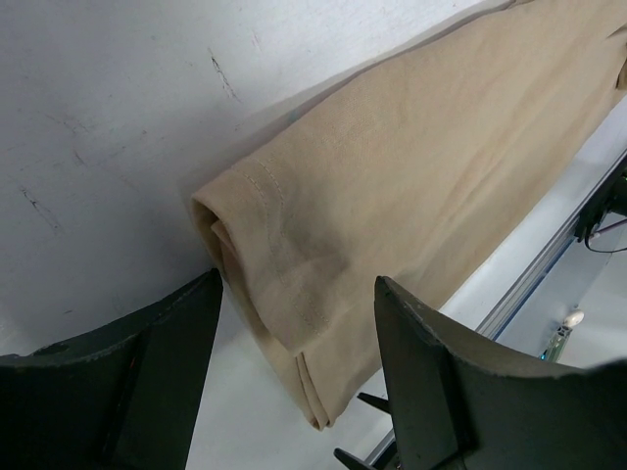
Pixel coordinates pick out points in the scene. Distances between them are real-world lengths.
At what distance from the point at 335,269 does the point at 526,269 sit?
402mm

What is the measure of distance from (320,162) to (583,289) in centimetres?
106.5

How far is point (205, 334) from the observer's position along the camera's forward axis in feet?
0.420

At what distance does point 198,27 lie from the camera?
10.9 centimetres

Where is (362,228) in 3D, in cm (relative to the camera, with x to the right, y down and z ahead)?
(2.4, -0.4, 17.9)

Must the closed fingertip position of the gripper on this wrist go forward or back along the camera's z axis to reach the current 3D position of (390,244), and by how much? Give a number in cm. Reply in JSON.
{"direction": "forward", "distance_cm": 4.9}

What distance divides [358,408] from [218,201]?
9.81 inches

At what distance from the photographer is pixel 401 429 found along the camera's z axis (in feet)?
0.345

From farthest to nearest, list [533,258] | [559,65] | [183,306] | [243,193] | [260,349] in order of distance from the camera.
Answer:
1. [533,258]
2. [559,65]
3. [260,349]
4. [243,193]
5. [183,306]

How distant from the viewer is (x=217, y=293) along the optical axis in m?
0.144

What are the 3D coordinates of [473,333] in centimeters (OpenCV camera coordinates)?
(3.9, 2.3, 9.2)

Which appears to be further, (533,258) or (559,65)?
(533,258)

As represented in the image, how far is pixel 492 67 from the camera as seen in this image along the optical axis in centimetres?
19.5

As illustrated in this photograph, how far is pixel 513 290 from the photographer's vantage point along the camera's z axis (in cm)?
47.6

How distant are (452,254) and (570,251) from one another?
18.29 inches

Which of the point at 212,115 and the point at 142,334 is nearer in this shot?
the point at 142,334

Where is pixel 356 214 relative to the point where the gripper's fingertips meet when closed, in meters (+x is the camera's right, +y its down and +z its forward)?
(0.026, -0.028, 0.023)

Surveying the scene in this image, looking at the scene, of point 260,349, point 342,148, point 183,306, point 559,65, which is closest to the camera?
point 183,306

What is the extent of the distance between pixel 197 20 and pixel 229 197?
0.052m

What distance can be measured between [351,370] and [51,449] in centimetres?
20.5

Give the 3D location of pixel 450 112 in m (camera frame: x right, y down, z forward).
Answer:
(0.068, -0.062, 0.187)

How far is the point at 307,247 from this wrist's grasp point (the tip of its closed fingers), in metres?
0.019

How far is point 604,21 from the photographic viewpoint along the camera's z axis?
10.49 inches

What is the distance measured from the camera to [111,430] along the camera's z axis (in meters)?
0.071

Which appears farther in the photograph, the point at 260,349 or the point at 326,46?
the point at 260,349

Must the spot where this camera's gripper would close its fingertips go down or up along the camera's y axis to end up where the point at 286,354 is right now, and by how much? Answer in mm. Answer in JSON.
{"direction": "down", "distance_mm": 43}

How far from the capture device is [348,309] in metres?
0.197
